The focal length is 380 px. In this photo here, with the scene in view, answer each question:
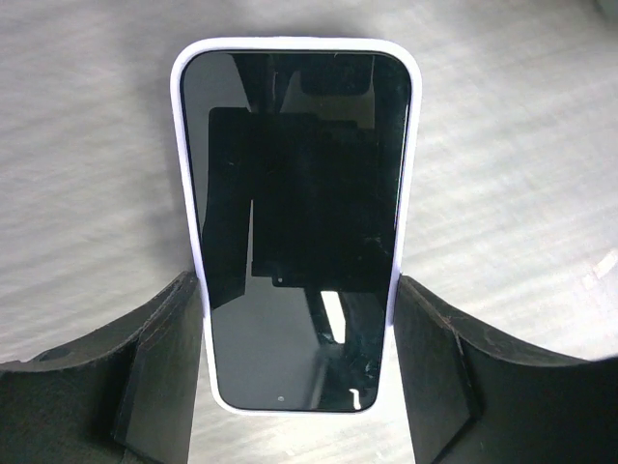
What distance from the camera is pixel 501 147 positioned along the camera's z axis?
15.0cm

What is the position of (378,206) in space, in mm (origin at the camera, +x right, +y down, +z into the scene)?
(23, -9, 127)

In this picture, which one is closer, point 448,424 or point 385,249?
point 448,424

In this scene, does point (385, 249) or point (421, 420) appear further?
point (385, 249)

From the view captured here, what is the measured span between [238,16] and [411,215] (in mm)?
96

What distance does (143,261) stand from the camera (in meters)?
0.15

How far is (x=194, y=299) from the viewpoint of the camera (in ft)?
0.40

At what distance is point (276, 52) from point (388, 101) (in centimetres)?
3.6

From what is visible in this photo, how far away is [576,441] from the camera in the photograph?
5.4 centimetres

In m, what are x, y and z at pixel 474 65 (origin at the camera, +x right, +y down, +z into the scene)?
(0.059, -0.060, 0.134)

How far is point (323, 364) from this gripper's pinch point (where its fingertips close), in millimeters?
36

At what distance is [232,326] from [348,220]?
0.06 metres

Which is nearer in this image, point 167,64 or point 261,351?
point 167,64

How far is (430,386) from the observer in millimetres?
103

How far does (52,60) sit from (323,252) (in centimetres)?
10.3

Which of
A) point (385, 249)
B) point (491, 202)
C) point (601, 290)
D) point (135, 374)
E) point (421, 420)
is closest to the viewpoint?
point (135, 374)

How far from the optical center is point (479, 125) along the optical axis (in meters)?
0.14

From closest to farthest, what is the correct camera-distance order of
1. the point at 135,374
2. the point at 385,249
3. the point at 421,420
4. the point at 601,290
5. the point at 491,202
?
the point at 135,374
the point at 421,420
the point at 385,249
the point at 491,202
the point at 601,290

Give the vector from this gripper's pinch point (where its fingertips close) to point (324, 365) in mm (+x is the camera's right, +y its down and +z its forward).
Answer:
(9, 35, 5)

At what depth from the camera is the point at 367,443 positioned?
0.22 m

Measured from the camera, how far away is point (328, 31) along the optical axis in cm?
12.2

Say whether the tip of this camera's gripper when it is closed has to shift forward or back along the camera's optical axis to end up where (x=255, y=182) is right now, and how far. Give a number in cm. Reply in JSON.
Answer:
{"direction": "back", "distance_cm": 2.4}

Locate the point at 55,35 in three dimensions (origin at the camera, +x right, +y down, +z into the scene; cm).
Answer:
(-7.5, -5.8, 11.0)

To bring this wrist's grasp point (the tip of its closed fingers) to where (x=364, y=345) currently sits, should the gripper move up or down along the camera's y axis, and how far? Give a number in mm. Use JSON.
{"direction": "down", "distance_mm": 26}

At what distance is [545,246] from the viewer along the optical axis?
0.18 meters

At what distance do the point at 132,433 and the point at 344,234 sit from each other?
0.274 ft

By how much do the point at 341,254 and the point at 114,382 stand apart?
0.08m
